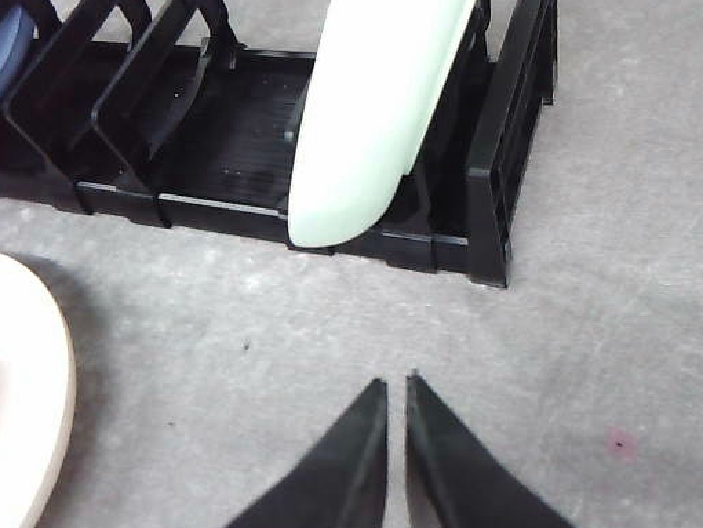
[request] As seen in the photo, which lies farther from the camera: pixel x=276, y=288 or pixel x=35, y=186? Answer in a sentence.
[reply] It would be pixel x=35, y=186.
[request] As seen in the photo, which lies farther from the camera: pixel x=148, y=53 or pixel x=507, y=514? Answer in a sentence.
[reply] It would be pixel x=148, y=53.
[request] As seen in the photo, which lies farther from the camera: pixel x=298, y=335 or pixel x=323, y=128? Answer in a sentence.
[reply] It would be pixel x=298, y=335.
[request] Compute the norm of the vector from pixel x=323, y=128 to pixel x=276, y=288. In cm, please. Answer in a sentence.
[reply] My estimate is 14.7 centimetres.
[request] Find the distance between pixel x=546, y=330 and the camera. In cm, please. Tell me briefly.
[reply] 24.9 centimetres.
